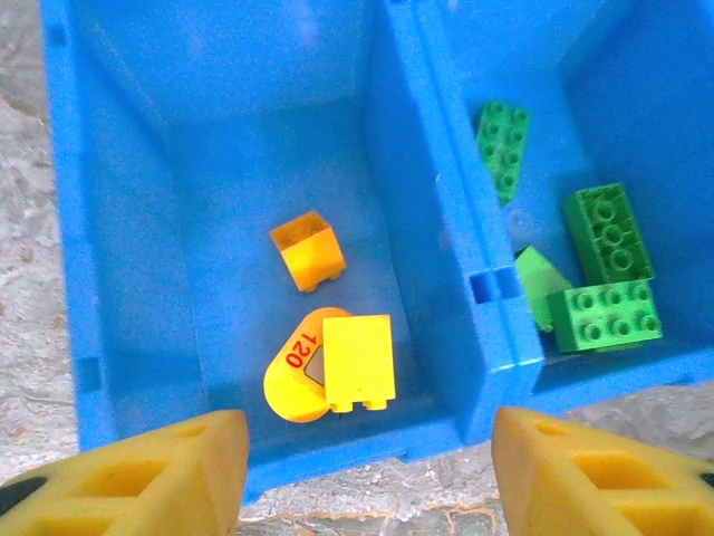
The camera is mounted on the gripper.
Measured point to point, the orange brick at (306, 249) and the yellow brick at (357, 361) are 75 millimeters apart.
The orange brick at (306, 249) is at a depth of 245 millimeters.
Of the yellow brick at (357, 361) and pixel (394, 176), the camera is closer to the yellow brick at (357, 361).
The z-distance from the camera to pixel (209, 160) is 282 millimeters.
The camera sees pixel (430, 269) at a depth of 204 millimeters.
